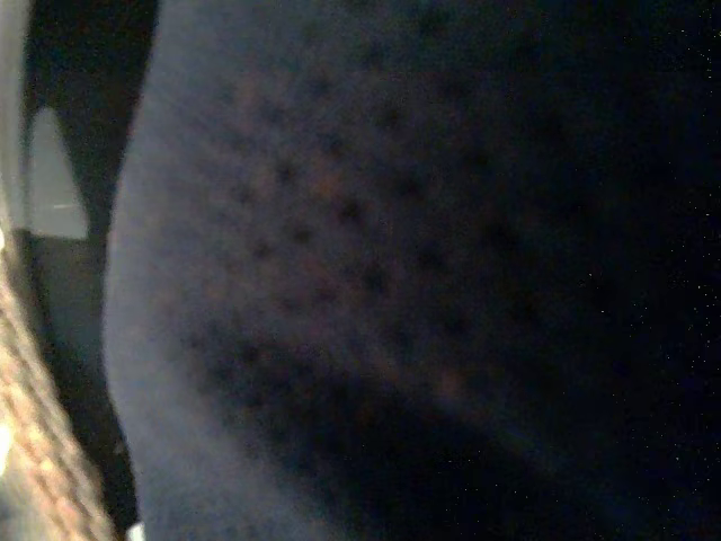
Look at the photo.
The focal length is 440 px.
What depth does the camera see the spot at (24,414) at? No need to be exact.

Approximately 5 in

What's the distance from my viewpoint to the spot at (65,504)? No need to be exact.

Approximately 5 in

